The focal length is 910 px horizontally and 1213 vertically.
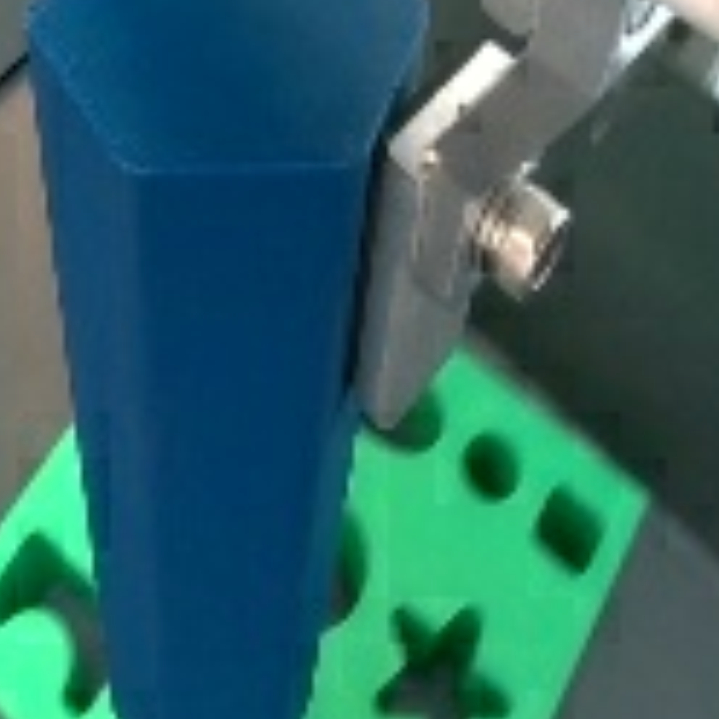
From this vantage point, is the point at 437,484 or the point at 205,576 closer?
the point at 205,576

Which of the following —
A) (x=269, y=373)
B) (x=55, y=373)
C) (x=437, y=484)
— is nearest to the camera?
(x=269, y=373)

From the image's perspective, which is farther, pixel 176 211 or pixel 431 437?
pixel 431 437

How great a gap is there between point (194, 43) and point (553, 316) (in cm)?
39.4

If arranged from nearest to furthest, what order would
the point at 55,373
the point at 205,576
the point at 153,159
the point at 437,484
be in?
the point at 153,159 < the point at 205,576 < the point at 437,484 < the point at 55,373

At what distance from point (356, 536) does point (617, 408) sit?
0.509 feet

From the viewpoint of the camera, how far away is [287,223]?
0.10m

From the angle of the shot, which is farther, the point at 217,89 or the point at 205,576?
the point at 205,576

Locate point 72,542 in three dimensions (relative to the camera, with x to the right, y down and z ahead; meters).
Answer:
(-0.128, 0.061, 0.389)

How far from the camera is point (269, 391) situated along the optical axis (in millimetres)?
122

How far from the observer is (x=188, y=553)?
140mm

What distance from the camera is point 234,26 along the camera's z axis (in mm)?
112

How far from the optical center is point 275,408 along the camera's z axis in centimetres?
12.4

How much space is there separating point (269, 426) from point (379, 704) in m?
0.28

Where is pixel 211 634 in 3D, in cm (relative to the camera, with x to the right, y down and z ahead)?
(-2.6, 3.6, 15.4)

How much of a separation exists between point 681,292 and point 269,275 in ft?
1.19

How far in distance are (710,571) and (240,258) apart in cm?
42.1

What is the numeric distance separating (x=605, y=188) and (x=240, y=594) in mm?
329

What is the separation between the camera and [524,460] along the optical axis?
0.43 metres

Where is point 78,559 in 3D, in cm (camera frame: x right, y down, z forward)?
(-12.5, 6.7, 38.7)

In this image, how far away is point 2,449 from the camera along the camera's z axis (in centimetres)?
45.7

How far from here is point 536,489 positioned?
1.394ft

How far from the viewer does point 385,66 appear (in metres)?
0.11
